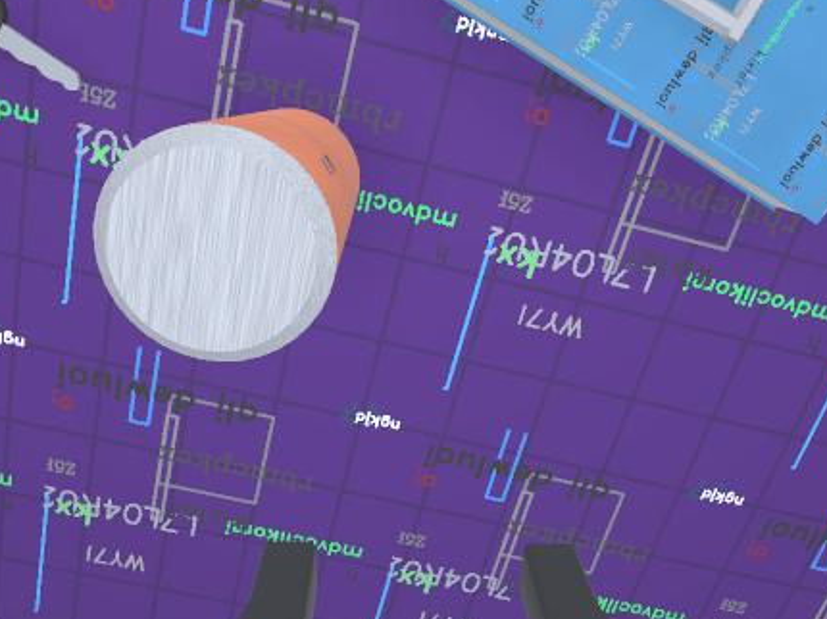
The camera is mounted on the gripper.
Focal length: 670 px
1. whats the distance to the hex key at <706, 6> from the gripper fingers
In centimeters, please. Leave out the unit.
20.0
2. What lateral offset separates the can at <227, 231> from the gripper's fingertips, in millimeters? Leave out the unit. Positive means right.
-39
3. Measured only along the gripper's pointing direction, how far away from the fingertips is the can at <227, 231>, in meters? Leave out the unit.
0.044
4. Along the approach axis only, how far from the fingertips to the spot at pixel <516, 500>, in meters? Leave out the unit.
0.178
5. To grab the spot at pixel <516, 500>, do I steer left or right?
right
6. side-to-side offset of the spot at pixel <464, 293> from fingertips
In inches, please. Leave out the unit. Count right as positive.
+1.1
